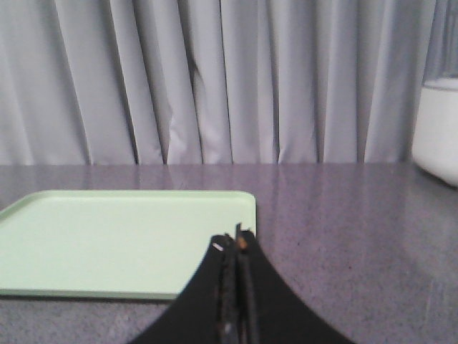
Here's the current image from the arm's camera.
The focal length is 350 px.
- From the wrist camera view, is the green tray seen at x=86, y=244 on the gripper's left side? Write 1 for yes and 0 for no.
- 1
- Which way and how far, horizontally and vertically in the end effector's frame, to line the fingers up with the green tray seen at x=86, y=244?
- left by 0.181 meters and down by 0.181 meters
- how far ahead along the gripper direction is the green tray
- 0.284 meters
